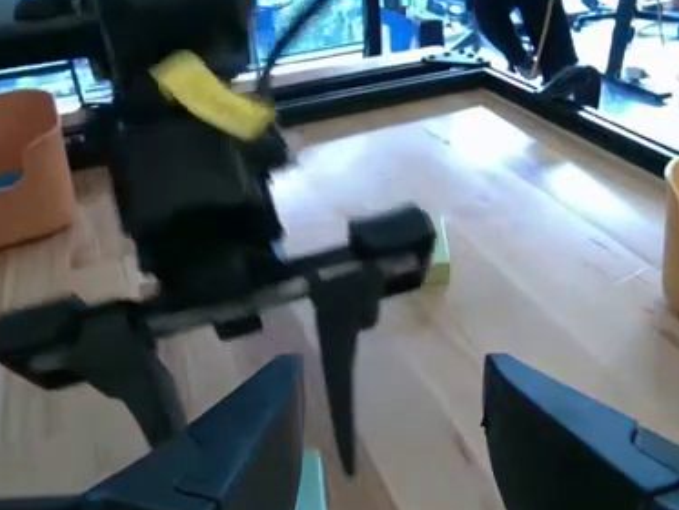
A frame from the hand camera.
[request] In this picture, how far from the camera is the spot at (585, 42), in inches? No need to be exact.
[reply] 137
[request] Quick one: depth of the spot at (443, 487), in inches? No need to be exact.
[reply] 10
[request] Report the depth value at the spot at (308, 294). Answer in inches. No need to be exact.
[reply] 9
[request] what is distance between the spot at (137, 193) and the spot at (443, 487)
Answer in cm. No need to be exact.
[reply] 17
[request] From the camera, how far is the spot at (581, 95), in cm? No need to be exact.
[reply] 60
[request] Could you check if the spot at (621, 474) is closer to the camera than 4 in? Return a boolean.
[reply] True
